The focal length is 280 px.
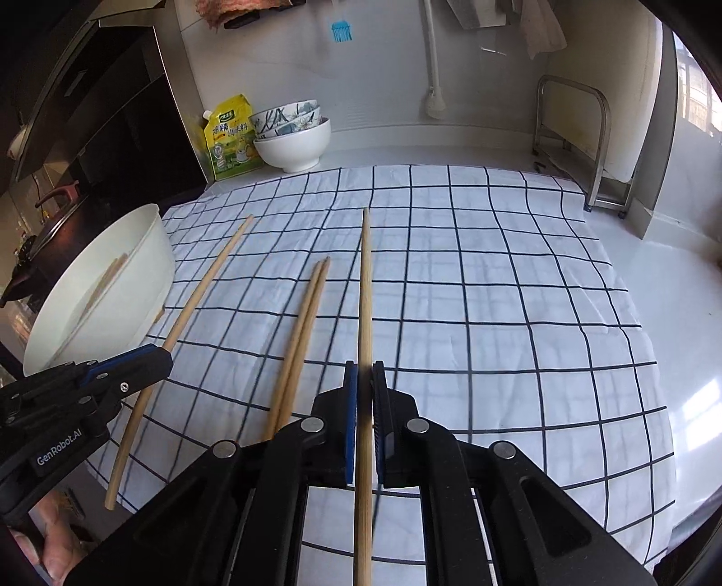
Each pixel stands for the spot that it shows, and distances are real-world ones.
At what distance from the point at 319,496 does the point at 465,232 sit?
25.1cm

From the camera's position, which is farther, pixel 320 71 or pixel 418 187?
pixel 320 71

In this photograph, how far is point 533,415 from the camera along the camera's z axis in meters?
0.14

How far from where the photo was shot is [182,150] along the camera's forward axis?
16.57 inches

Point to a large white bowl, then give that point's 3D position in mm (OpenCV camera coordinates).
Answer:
[144, 270], at (-212, -36, 207)

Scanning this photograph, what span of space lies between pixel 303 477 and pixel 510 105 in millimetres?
570

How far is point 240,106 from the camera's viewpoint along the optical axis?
0.41 meters

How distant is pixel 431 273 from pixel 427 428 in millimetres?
167

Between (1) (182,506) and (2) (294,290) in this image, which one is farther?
(2) (294,290)

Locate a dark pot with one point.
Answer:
(63,239)

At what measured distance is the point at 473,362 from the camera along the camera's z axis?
0.546 ft

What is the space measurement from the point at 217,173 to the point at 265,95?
0.664ft

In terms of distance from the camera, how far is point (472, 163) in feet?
1.22

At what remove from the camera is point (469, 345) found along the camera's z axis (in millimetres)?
175

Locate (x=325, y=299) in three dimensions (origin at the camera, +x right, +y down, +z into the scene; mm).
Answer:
(-30, -6, 221)

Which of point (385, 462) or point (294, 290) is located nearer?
point (385, 462)

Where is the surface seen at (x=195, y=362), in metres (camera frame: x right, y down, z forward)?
(-0.138, 0.046, 0.197)

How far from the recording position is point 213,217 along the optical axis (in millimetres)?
363

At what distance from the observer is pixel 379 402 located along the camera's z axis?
0.293 feet
